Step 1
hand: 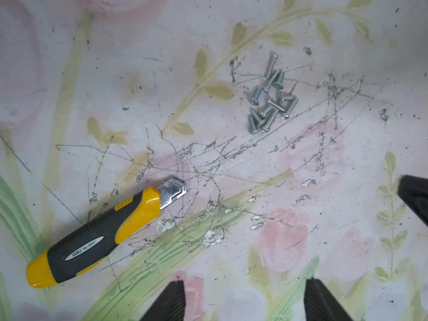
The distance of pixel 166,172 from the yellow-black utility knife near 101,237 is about 8.0 cm.
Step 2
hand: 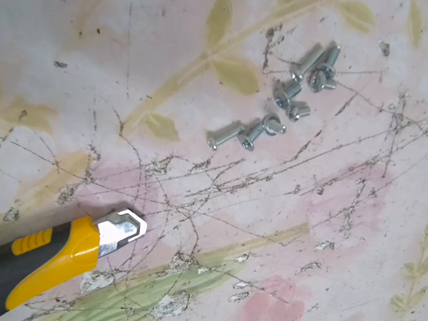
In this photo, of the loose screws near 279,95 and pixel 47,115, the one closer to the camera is pixel 47,115.
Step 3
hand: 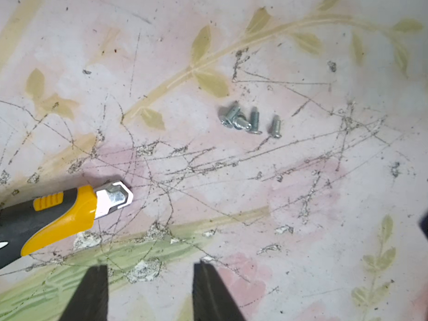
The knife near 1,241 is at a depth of 18.2 cm.
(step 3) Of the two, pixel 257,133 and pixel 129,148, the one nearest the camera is pixel 129,148.
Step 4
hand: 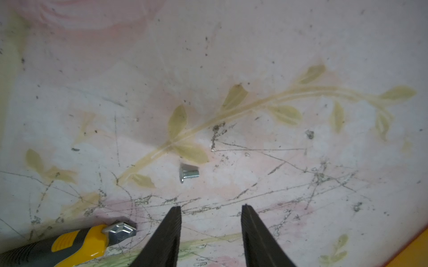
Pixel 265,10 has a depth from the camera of 9.1 cm.
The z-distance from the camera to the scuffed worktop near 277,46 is 9.9 cm.
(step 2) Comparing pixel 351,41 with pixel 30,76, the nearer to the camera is pixel 30,76.
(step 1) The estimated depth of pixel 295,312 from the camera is 26.3 cm.
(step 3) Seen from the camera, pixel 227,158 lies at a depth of 24.8 cm.
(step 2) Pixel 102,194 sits 17.4 cm from the camera.
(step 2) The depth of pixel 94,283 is 18.4 cm.
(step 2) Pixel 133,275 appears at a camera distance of 19.0 cm.
